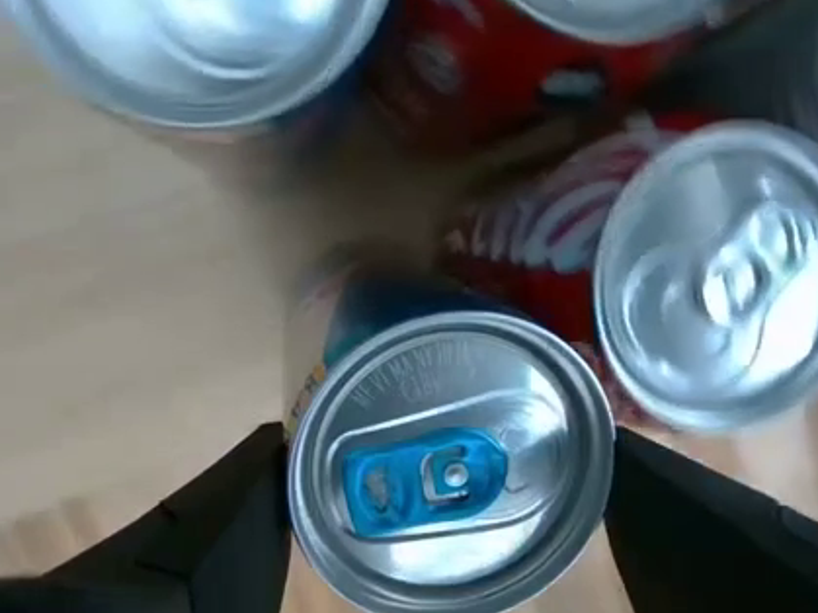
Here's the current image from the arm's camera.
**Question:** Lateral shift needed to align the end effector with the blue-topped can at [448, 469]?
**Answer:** About 0.004 m to the left.

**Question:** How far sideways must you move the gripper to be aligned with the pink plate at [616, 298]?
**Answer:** I can't tell, because I don't see any pink plate.

